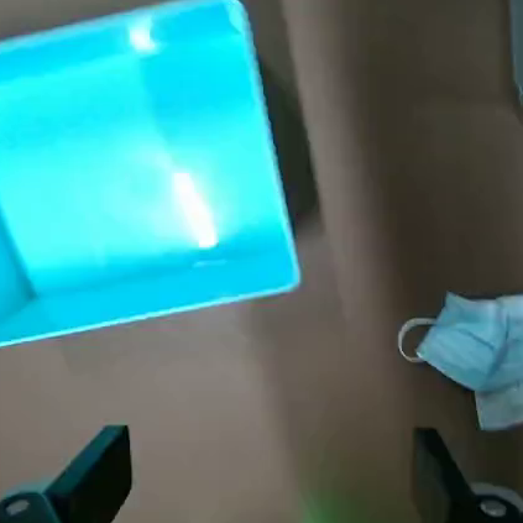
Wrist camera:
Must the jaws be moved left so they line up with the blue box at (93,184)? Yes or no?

yes

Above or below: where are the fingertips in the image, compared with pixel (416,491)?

above

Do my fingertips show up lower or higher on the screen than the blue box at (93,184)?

lower

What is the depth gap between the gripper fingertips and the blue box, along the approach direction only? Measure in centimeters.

35.1

